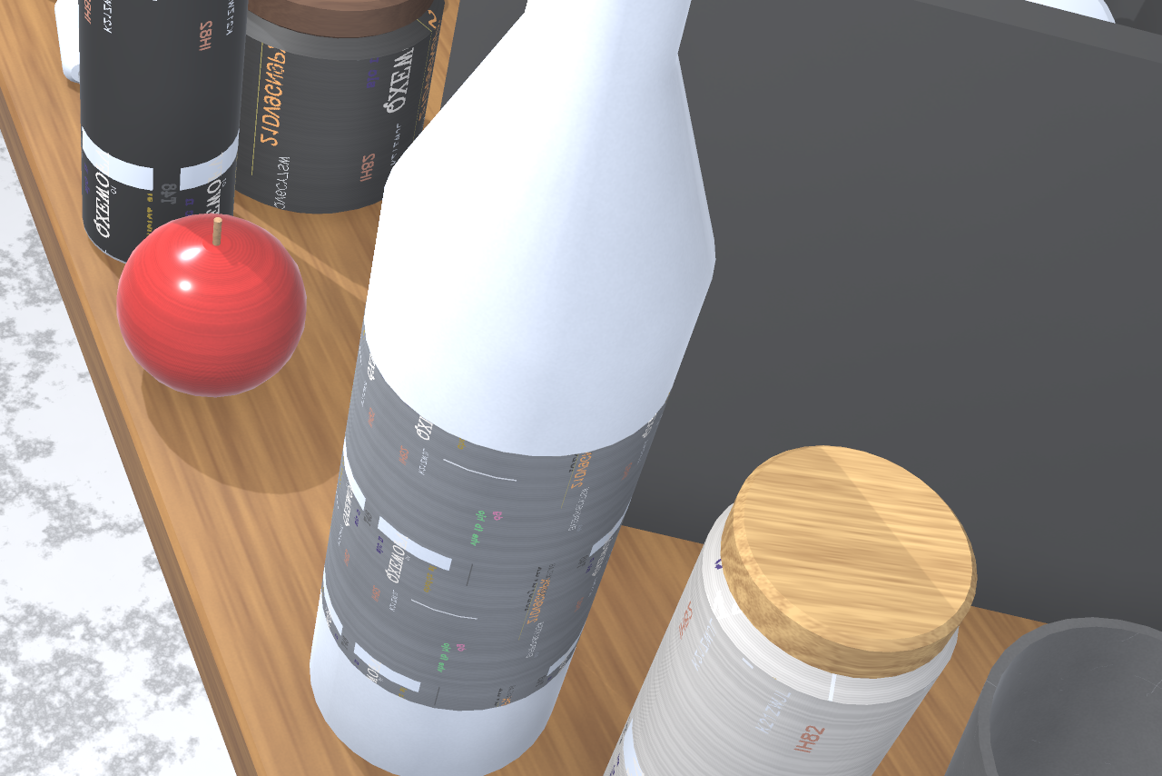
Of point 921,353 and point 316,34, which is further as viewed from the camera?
point 316,34

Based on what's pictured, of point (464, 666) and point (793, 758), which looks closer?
point (793, 758)

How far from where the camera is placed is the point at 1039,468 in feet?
1.68

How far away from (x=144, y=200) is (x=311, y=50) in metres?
0.08

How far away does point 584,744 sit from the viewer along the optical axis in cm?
49.6

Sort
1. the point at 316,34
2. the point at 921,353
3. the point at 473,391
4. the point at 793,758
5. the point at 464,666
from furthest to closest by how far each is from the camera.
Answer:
the point at 316,34
the point at 921,353
the point at 464,666
the point at 793,758
the point at 473,391

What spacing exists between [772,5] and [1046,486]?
195 mm

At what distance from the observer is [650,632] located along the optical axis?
20.82 inches

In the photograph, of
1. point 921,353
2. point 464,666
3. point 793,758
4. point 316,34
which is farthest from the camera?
point 316,34

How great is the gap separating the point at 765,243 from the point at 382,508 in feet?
0.44

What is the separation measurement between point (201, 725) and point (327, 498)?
1.01 meters

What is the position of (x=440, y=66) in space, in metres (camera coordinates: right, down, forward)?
(-0.060, -0.137, 0.703)

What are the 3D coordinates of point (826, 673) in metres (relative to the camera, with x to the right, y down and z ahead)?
(0.056, 0.065, 0.373)

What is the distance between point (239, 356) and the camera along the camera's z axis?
1.721ft

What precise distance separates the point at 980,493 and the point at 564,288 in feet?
0.76

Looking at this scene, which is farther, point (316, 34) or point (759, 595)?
point (316, 34)

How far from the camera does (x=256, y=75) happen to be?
576 millimetres

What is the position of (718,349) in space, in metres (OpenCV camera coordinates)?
(0.041, -0.012, 0.491)

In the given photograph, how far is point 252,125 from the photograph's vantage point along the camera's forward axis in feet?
1.94

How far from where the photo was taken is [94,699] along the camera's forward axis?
1.47 meters

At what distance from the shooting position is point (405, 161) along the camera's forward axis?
14.17 inches

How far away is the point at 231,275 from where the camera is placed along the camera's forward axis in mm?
520

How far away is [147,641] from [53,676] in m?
0.09
